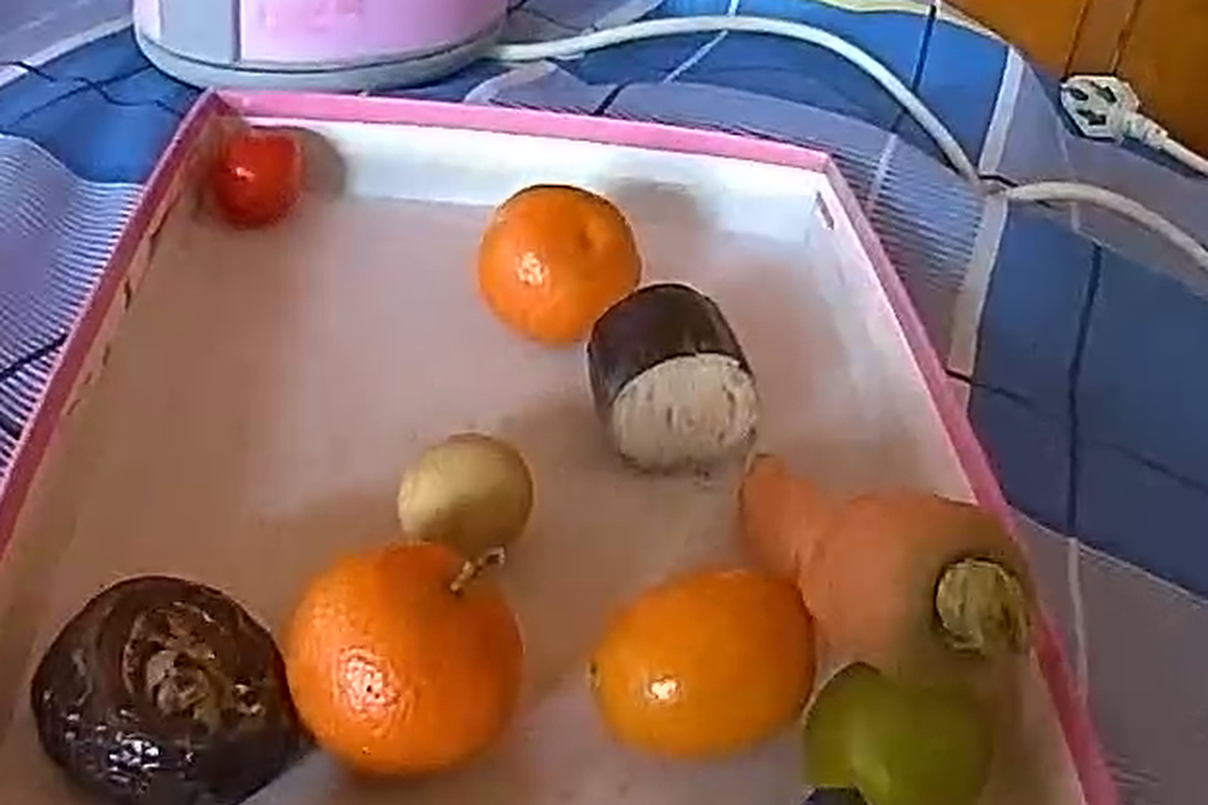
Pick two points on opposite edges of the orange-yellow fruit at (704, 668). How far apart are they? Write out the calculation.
Physical size ≈ 3.0 cm
Opposite edges: (686, 576), (721, 754)
Apparent size = √((721 − 686)² + (754 − 576)²) = 181 px
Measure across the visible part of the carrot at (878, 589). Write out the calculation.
Physical size ≈ 2.6 cm
Opposite edges: (862, 660), (901, 493)
Apparent size = √((901 − 862)² + (660 − 493)²) = 171 px
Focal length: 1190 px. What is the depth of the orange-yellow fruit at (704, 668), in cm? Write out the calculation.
Distance from the camera = focal length × physical size ÷ apparent size = 1190 × 3.0 ÷ 181 = 19.7 cm
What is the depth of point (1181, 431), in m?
0.314
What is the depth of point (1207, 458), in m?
0.309
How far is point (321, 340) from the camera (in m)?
0.284
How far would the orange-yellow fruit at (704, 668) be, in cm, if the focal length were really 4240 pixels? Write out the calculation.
Distance from the camera = focal length × physical size ÷ apparent size = 4240 × 3.0 ÷ 181 = 70.3 cm
